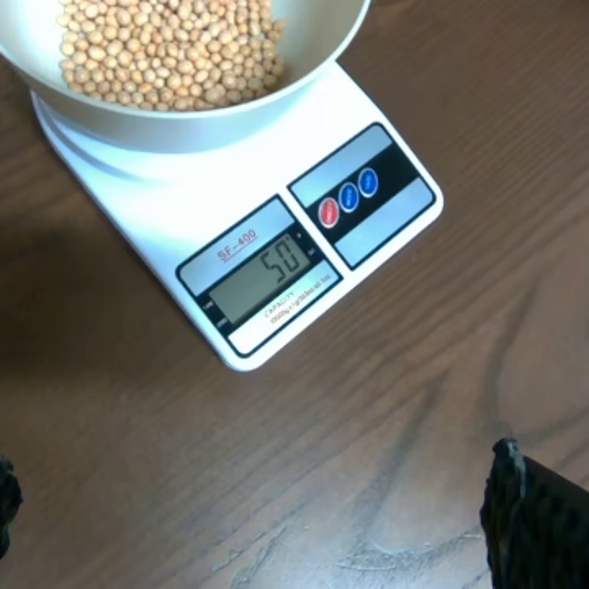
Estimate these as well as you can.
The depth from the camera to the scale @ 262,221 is 27.0 cm.
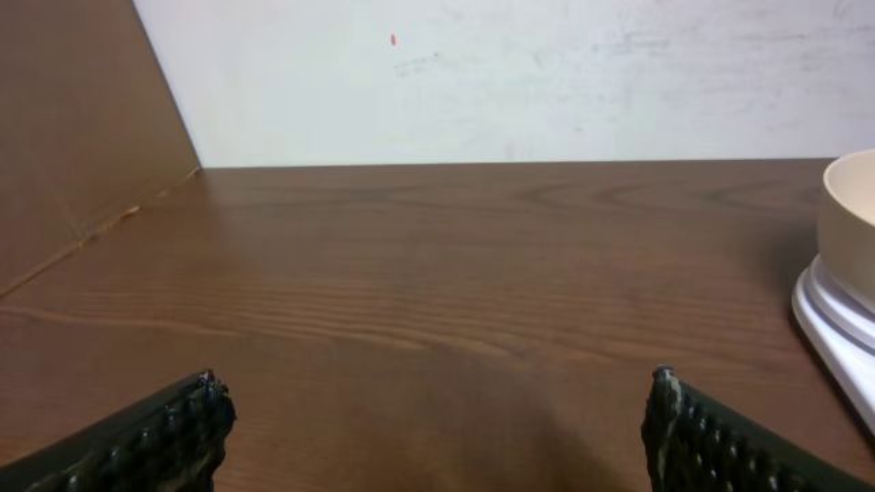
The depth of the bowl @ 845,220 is 25.0 cm.
